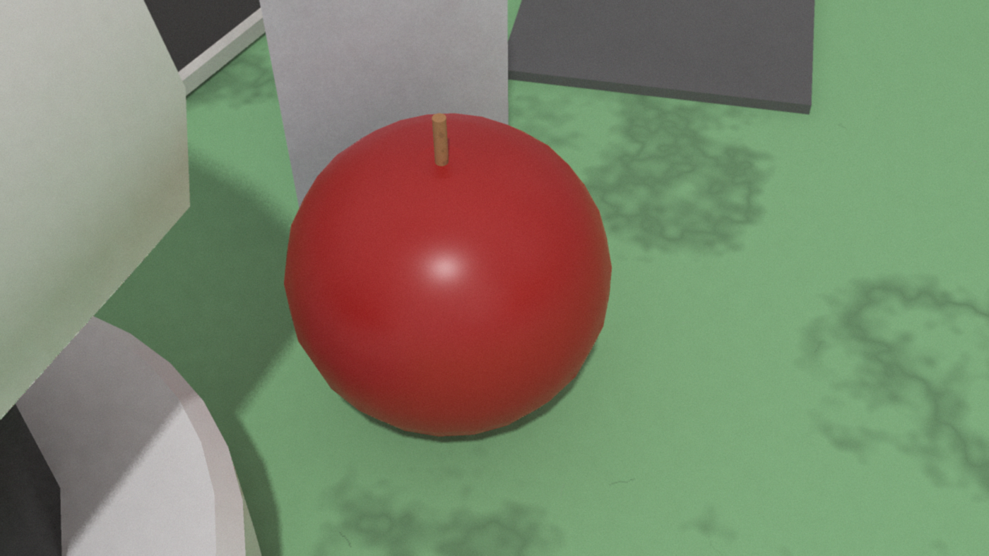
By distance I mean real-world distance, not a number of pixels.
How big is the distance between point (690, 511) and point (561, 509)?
0.025 m

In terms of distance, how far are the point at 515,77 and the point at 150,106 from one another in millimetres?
191

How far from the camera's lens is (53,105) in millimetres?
126

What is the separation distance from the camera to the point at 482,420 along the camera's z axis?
0.706ft

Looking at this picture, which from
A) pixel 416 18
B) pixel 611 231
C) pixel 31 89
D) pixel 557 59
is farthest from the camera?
pixel 557 59

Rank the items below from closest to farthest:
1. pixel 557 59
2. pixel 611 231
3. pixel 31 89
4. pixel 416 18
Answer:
1. pixel 31 89
2. pixel 416 18
3. pixel 611 231
4. pixel 557 59

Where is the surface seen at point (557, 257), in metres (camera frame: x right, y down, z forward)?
(0.011, -0.004, 0.206)

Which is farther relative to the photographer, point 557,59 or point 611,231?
point 557,59

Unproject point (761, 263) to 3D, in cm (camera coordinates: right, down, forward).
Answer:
(6.3, -0.3, 27.2)

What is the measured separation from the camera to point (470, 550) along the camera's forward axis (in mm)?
221

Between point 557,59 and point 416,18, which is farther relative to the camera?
point 557,59

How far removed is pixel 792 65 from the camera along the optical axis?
319 millimetres

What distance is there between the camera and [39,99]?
12.4 centimetres

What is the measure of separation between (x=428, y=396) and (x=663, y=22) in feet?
0.559

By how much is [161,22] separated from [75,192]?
8.40 inches

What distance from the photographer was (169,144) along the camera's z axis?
0.147 meters

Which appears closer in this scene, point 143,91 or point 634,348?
point 143,91

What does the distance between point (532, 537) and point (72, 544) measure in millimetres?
85

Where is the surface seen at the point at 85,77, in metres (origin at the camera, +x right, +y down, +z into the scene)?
(-0.046, -0.023, 0.130)

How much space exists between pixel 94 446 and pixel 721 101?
190 mm

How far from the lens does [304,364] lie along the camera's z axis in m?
0.253

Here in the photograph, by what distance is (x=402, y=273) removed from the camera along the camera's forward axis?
7.84 inches

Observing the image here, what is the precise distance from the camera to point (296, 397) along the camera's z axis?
24.7 cm
